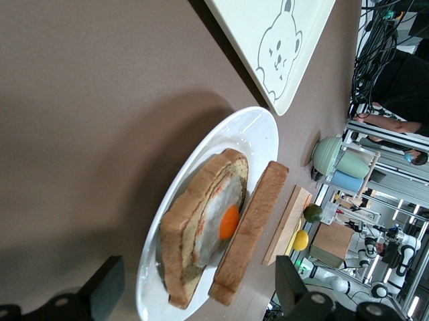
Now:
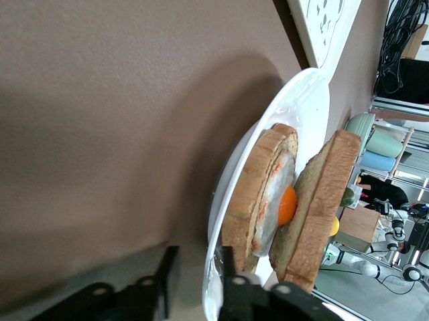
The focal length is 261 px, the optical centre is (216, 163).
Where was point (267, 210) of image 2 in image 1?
[207, 227]
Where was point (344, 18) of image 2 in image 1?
[302, 56]
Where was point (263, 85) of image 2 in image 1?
[212, 116]
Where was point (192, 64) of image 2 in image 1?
[135, 104]
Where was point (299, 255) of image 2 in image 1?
[226, 268]
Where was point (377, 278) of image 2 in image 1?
[347, 294]
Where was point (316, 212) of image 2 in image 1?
[244, 231]
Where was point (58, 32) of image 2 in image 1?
[12, 89]
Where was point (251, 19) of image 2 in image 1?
[196, 65]
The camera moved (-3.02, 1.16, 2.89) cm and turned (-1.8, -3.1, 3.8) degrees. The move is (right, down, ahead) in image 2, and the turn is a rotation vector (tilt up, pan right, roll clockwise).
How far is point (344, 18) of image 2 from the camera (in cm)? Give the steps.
Match in image 1: (302, 56)
Lens distortion: small
With the camera's turn undone = (302, 56) rotated by (1.8, 3.1, -3.8) degrees = (311, 38)
Disparity in x = 311 − 344 = -33 px
Pixels from centre = 311 − 216 = 95 px
Depth = (focal length × move right − pixels from centre × move ahead) / disparity = (261 × (-3.02) − 95 × 2.89) / (-33) = (-788.22 − 274.55) / (-33) = -1062.77 / (-33) = 32.2 cm
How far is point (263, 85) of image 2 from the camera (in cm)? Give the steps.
Match in image 1: (212, 116)
Lens distortion: small
With the camera's turn undone = (212, 116) rotated by (1.8, 3.1, -3.8) degrees = (223, 107)
Disparity in x = 223 − 263 = -40 px
Pixels from centre = 223 − 216 = 7 px
Depth = (focal length × move right − pixels from centre × move ahead) / disparity = (261 × (-3.02) − 7 × 2.89) / (-40) = (-788.22 − 20.23) / (-40) = -808.45 / (-40) = 20.2 cm
